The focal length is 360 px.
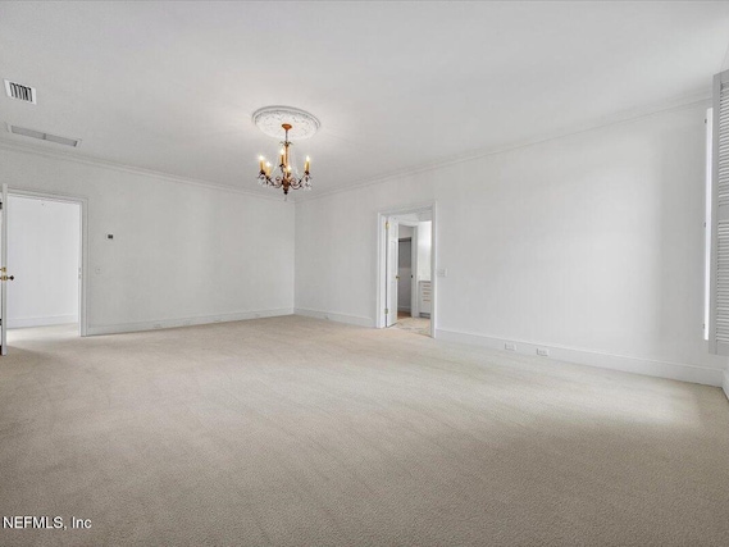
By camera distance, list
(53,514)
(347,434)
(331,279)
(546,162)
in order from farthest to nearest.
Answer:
(331,279), (546,162), (347,434), (53,514)

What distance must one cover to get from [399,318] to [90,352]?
20.1 feet

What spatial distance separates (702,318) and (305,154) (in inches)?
216

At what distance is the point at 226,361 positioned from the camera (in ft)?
15.2

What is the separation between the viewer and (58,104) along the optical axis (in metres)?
4.09

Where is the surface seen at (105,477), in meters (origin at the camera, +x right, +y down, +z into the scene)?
(-1.49, 1.17, 2.06)

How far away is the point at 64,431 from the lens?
2.63m

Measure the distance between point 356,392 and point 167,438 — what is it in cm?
166

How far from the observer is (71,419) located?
9.30ft

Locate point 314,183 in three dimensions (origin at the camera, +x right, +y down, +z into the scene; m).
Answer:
(-1.06, -1.90, 7.63)

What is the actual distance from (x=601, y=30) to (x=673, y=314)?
308cm

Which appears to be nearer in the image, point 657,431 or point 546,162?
point 657,431

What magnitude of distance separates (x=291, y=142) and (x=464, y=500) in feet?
15.4

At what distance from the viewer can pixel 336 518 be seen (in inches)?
69.2

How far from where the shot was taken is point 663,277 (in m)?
4.11

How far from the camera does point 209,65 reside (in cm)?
329

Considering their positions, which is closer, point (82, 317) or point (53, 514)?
point (53, 514)

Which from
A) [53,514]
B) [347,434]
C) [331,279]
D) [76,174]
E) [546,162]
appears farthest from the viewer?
[331,279]

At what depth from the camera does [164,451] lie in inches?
93.3

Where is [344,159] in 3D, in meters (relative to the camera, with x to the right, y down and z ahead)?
(-0.35, -1.91, 6.05)

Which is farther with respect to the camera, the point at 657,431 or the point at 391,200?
the point at 391,200

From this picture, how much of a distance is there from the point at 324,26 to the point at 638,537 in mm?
3642

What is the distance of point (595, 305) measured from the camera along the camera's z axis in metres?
4.59
